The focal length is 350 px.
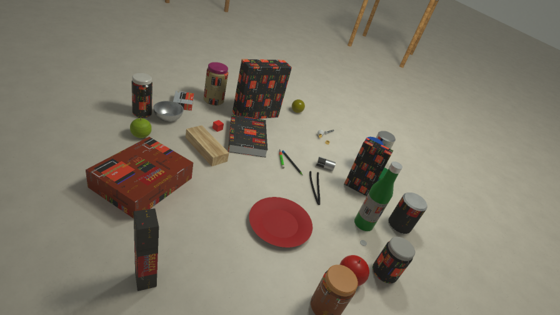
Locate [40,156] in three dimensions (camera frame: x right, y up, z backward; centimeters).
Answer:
(-65.4, 0.3, -94.7)

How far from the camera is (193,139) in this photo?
3.681ft

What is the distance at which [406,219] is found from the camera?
1.006 metres

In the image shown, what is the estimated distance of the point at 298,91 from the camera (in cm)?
164.3

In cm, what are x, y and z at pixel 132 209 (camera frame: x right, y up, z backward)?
(-35.9, -12.5, -84.1)

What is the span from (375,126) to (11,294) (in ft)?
4.434

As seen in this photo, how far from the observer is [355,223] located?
3.378 feet

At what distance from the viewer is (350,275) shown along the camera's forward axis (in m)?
0.733

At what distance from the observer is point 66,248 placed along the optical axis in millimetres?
758

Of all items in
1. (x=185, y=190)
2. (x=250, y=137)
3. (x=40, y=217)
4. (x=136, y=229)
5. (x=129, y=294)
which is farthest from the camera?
(x=250, y=137)

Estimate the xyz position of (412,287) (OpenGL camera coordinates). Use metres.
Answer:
(0.342, -0.337, -0.895)

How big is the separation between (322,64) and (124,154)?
4.483ft

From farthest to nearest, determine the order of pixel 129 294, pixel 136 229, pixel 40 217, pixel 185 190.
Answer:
pixel 185 190, pixel 40 217, pixel 129 294, pixel 136 229

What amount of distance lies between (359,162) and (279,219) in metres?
0.326

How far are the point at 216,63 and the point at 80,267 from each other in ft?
2.798

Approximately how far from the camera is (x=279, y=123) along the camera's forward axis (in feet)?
4.513

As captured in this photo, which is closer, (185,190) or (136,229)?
(136,229)

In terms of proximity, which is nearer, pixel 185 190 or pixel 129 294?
pixel 129 294

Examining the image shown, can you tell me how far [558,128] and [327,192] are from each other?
183.3cm

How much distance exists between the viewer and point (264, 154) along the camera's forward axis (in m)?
1.175

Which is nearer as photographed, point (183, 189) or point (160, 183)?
point (160, 183)

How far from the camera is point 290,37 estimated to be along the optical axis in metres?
2.238

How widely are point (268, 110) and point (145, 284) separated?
2.685 feet
